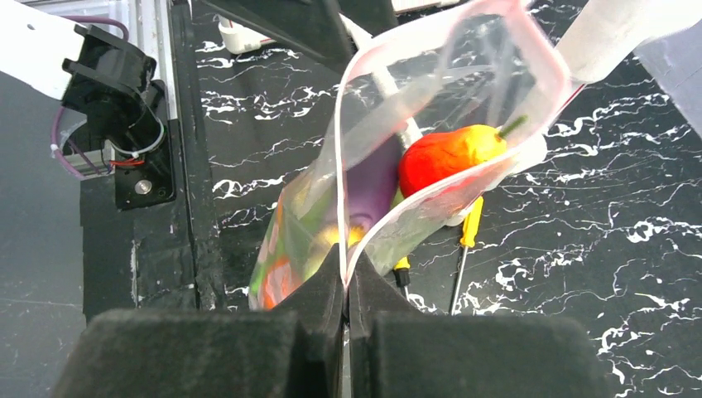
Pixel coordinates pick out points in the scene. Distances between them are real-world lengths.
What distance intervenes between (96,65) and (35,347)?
296mm

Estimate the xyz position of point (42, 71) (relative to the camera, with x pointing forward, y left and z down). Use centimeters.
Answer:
(33.0, 28.7, -12.2)

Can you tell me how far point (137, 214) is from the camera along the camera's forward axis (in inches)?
17.18

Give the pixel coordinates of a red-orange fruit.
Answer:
(452, 157)

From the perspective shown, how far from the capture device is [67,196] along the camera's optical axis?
44.0 centimetres

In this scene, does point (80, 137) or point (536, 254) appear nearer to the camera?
point (536, 254)

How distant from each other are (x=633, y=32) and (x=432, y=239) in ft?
0.973

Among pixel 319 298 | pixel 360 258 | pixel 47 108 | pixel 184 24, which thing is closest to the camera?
pixel 319 298

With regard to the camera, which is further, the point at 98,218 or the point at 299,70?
the point at 299,70

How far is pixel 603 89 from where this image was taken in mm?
559

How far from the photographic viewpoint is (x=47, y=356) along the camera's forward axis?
1.201 feet

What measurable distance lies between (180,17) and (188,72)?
0.124 metres

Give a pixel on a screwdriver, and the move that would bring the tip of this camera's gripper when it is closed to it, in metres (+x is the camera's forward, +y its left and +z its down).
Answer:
(468, 228), offset (0.284, -0.143, 0.012)

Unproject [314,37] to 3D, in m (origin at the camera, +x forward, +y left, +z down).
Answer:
(0.181, 0.019, -0.083)

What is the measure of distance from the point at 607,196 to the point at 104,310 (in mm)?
634

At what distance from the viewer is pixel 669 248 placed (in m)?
0.451

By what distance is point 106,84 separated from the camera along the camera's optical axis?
34.7 cm

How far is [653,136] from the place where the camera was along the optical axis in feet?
1.722

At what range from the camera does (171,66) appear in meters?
0.538
